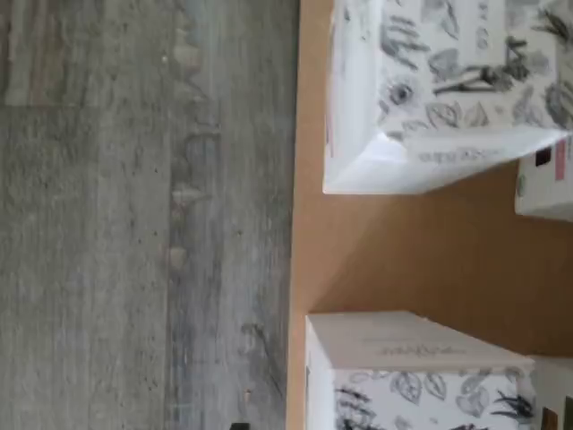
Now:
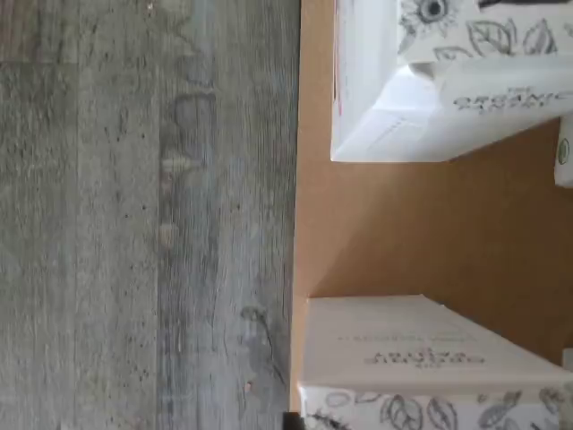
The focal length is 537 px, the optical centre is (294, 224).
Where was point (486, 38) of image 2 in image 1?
[439, 116]
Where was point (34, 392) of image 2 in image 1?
[53, 402]
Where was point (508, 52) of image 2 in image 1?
[455, 125]
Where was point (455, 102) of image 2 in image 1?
[419, 156]
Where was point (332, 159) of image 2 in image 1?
[325, 191]
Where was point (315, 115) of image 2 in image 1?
[309, 154]
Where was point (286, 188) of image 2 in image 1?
[283, 217]
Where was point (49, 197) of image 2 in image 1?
[71, 224]
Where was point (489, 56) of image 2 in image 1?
[441, 128]
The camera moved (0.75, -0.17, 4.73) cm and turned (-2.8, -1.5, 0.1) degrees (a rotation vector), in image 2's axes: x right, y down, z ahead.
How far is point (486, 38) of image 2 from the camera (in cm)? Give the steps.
In image 1: (439, 116)
Lens distortion: small
Corrected for the turn = (439, 116) rotated by (2.8, 1.5, -0.1) degrees = (456, 87)
Parallax in y = 87 - 38 = 49 px
Pixels from centre = 87 - 224 = -137 px
Depth = (focal length · move down - pixels from centre · move ahead) / parallax = (537 · (-0.17) - (-137) · 4.73) / 49 = (-91.29 - (-648.01)) / 49 = 556.72 / 49 = 11.4 cm
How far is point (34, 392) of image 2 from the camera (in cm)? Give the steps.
In image 1: (53, 402)
Lens distortion: small
Corrected for the turn = (53, 402) rotated by (2.8, 1.5, -0.1) degrees = (73, 372)
Parallax in x = 73 - 34 = 39 px
Pixels from centre = 73 - 294 = -221 px
Depth = (focal length · move right - pixels from centre · move ahead) / parallax = (537 · 0.75 - (-221) · 4.73) / 39 = (402.75 - (-1045.33)) / 39 = 1448.08 / 39 = 37.1 cm
